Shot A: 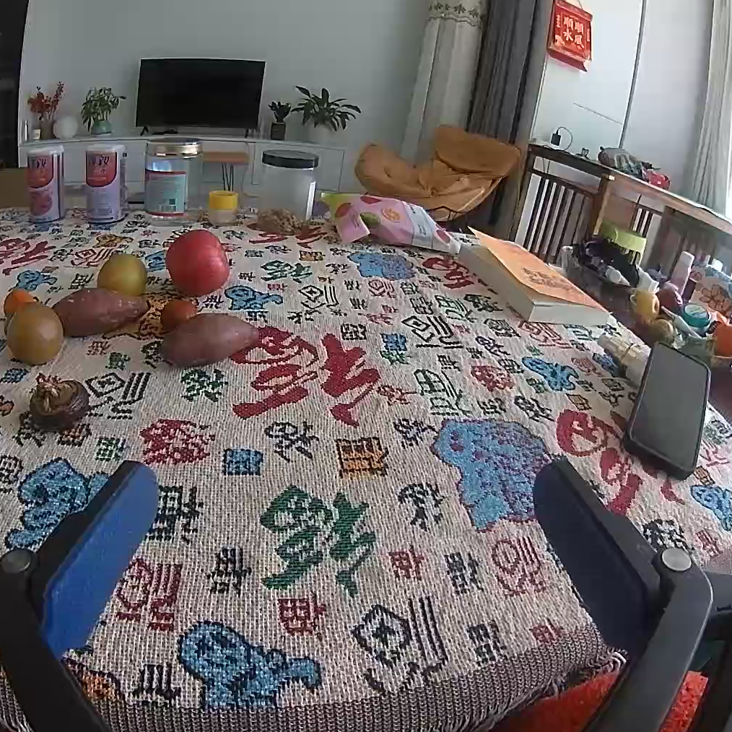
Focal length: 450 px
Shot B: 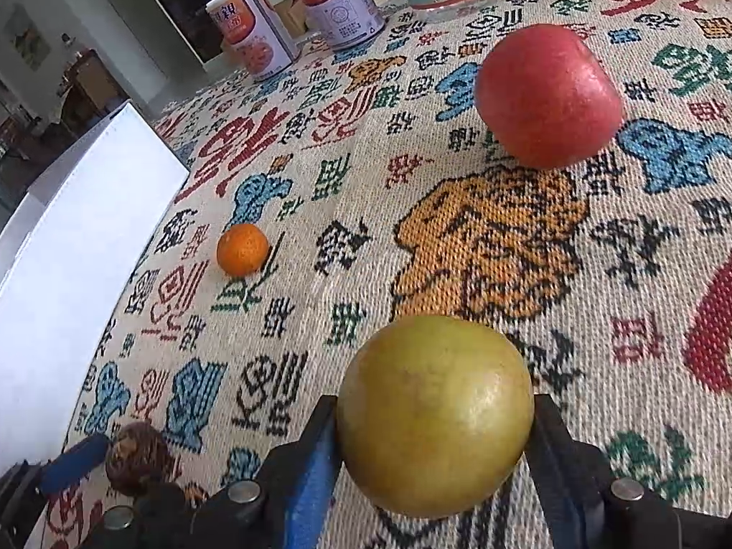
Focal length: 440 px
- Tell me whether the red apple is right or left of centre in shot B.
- right
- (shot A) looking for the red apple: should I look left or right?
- left
